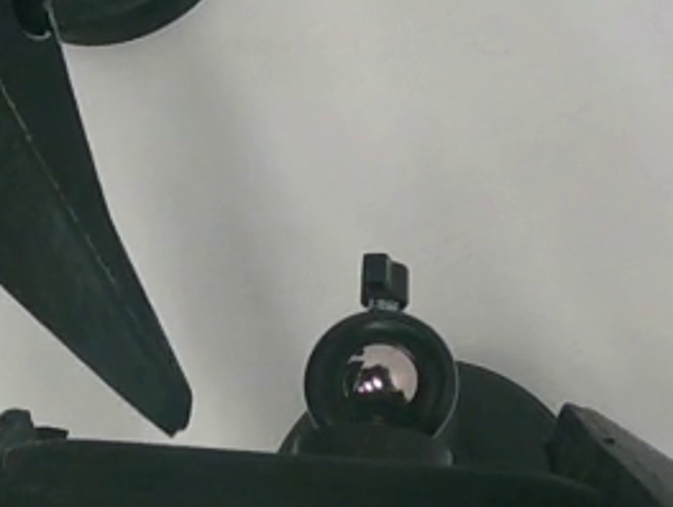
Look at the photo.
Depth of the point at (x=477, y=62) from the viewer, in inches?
It's 15.6 inches away.
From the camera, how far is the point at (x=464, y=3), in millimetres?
About 409 millimetres from the camera.
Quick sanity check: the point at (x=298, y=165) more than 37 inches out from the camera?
no
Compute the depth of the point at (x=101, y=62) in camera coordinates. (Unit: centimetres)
The point at (x=101, y=62) sits about 43.2 centimetres away.
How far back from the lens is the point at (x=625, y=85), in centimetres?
38.1 centimetres, roughly.
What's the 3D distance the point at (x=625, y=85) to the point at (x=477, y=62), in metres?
About 0.057 metres apart.
